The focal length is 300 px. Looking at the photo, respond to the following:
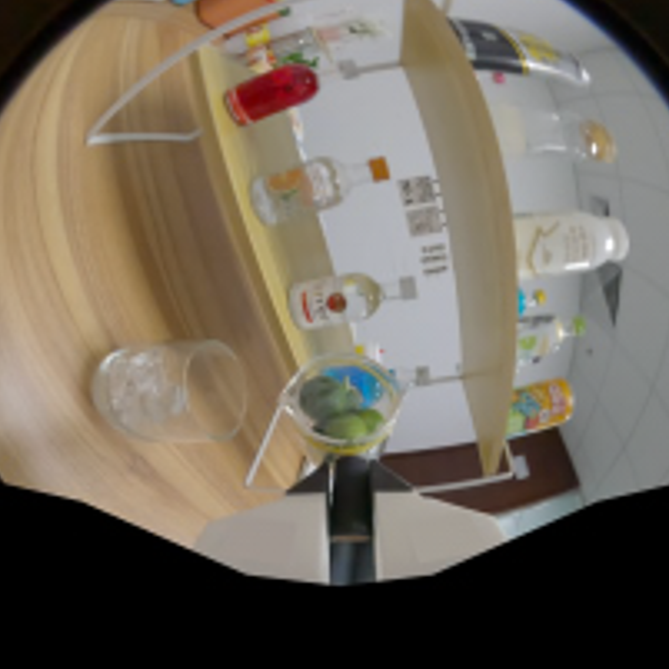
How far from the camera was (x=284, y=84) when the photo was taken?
0.461ft

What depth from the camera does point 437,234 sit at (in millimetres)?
1840

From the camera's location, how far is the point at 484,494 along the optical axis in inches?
86.95

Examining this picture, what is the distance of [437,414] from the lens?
2.646 m

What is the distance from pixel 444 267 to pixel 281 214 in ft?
6.510

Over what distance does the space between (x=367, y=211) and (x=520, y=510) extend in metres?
2.938

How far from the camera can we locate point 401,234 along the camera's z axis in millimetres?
1889

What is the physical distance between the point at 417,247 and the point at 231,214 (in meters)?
1.929

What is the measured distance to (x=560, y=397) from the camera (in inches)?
9.05

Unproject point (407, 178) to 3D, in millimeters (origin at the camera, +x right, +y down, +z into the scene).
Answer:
(482, -1033, 1683)

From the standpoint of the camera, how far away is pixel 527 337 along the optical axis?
206 millimetres

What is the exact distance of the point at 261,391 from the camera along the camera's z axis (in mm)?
461

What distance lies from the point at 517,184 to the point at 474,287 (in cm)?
197.4

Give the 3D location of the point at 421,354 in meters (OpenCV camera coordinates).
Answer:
(0.717, 0.170, 2.342)

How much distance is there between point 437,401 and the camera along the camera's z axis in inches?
100.96

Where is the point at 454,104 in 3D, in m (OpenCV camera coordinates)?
(0.084, -0.161, 0.142)

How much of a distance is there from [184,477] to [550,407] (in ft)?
1.303

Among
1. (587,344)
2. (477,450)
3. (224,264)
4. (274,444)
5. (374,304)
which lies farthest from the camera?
(477,450)

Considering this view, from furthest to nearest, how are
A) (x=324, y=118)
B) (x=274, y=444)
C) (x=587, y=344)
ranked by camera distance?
(x=587, y=344) → (x=324, y=118) → (x=274, y=444)

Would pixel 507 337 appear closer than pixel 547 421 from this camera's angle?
Yes

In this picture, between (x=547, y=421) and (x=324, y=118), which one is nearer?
(x=547, y=421)

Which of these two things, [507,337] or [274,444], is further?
[274,444]

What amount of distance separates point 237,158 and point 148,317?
0.187m
